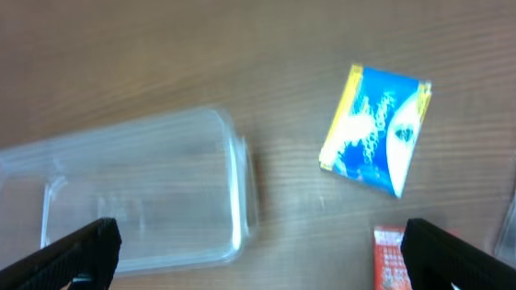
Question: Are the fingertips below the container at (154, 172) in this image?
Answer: Yes.

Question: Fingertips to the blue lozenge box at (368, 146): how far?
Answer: Straight-line range from the fingertips to the blue lozenge box: 0.231 m.

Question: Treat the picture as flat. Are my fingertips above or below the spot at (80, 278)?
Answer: The fingertips appear above the spot at (80, 278) in the picture.

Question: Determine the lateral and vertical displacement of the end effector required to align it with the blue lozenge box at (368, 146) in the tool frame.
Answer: To line the gripper up with the blue lozenge box at (368, 146) in its own frame, it should move 0.110 m right and 0.071 m down.

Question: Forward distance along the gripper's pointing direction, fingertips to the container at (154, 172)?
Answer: Moving straight along its axis, the tool tip reaches the level of the container at (154, 172) after 0.250 m.

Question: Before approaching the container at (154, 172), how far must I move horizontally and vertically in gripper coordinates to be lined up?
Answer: The alignment correction needed for the container at (154, 172) in the tool frame is 0.133 m left and 0.142 m down.

